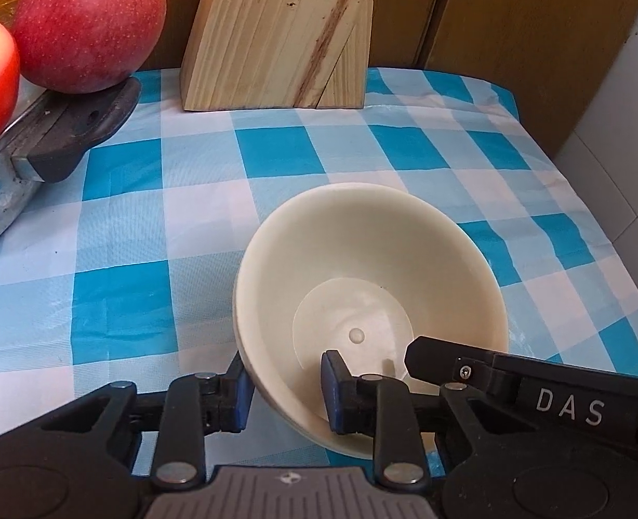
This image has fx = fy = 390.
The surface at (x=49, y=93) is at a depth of 15cm.
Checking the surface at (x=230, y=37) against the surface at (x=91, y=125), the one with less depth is the surface at (x=91, y=125).
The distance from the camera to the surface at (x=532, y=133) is 53cm.
